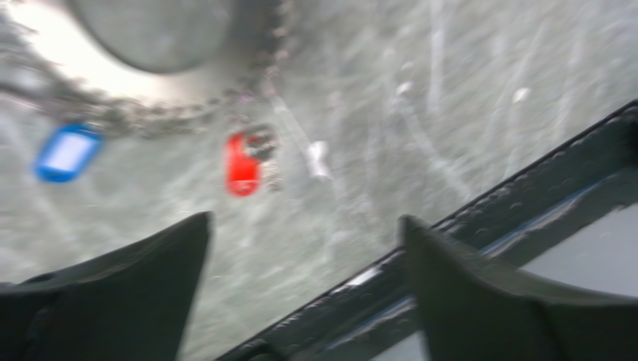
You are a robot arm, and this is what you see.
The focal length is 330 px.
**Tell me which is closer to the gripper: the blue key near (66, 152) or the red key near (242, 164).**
The red key

